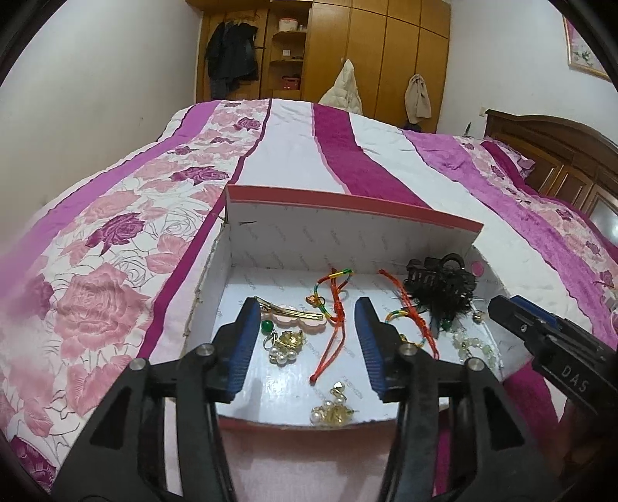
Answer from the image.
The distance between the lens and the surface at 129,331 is 15.0 cm.
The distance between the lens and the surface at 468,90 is 153.9 cm.
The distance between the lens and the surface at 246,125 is 83.8 cm.
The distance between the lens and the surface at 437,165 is 84.8 cm.
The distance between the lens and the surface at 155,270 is 19.9 cm.
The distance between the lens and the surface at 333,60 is 183.0 cm.
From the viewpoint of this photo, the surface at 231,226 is 20.6 cm away.
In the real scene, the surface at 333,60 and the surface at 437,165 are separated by 183.0 cm, point to point.
